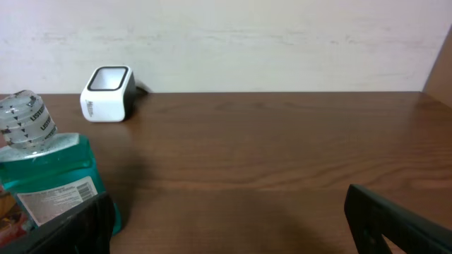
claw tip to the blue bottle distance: 0.182 m
